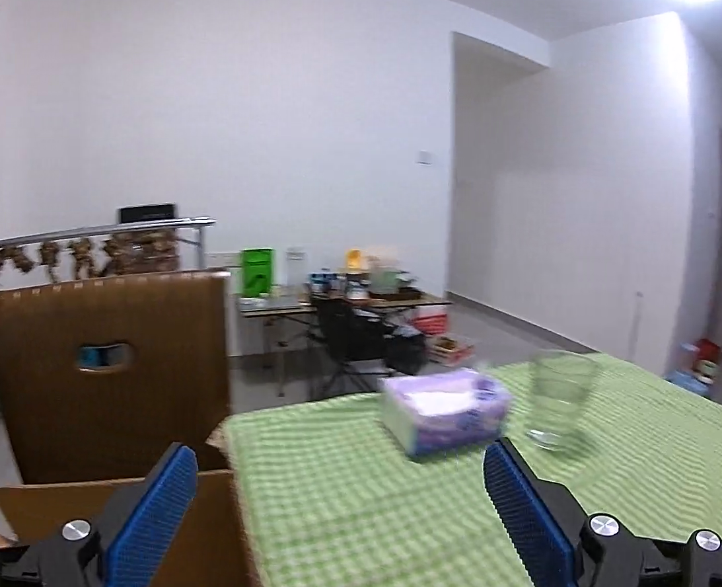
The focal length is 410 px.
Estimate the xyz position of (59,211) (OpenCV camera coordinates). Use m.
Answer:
(-1.670, -0.505, 1.787)

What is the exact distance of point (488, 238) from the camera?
386.4cm

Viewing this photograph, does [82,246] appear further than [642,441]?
Yes

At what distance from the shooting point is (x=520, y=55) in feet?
9.300

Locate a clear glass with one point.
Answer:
(562,400)

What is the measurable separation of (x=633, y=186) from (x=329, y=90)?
2171mm

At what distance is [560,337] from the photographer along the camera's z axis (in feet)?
10.136

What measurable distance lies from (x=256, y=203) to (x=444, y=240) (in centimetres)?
133.6

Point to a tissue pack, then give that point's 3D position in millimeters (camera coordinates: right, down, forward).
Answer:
[444,414], at (89, 127, 412)

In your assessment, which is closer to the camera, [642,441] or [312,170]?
[642,441]

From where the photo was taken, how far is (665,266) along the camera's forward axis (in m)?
2.178

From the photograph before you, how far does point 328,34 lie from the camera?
2.216 meters

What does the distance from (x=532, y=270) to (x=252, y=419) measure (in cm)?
333.7

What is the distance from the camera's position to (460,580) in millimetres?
247

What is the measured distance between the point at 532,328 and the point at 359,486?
339.2 cm

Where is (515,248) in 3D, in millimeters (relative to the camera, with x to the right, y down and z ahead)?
(1418, -435, 3546)

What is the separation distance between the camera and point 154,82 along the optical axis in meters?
1.874

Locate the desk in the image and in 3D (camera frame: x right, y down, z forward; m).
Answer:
(476, 556), at (0.097, 0.210, 0.271)

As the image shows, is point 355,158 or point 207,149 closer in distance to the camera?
point 207,149

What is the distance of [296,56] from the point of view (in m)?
2.172
